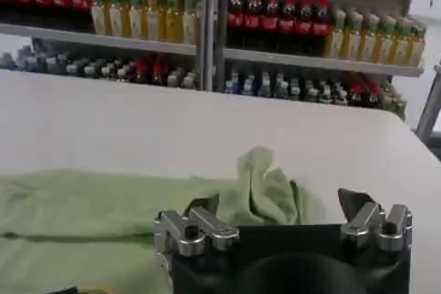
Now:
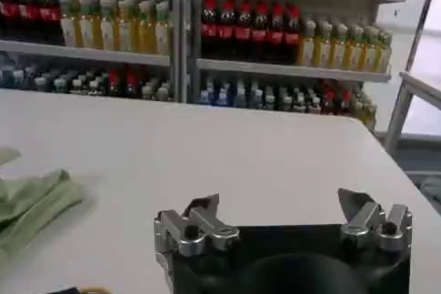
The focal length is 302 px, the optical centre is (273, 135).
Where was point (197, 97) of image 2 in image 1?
[222, 88]
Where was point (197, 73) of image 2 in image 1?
[223, 63]
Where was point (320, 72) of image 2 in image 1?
[348, 64]
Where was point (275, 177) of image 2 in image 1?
[310, 171]
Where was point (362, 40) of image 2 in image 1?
[394, 32]
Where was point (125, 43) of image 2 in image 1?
[152, 31]
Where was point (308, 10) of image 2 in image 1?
[338, 0]
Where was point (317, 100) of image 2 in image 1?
[344, 93]
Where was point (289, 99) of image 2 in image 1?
[315, 92]
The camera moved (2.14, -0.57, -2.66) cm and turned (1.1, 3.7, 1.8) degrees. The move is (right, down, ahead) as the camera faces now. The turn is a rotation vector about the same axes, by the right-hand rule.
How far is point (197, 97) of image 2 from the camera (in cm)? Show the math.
In image 1: (222, 88)
Lens distortion: small
With the camera's turn undone = (222, 88) rotated by (-1.1, -3.7, -1.8) degrees = (200, 95)
Disparity in x = 200 − 197 = 3 px, too small to triangulate
Depth ≈ 134.9 cm
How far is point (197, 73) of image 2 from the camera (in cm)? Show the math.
In image 1: (223, 63)
Lens distortion: small
With the camera's turn undone = (223, 63) rotated by (-1.1, -3.7, -1.8) degrees = (201, 70)
Disparity in x = 201 − 197 = 4 px, too small to triangulate
Depth ≈ 130.7 cm
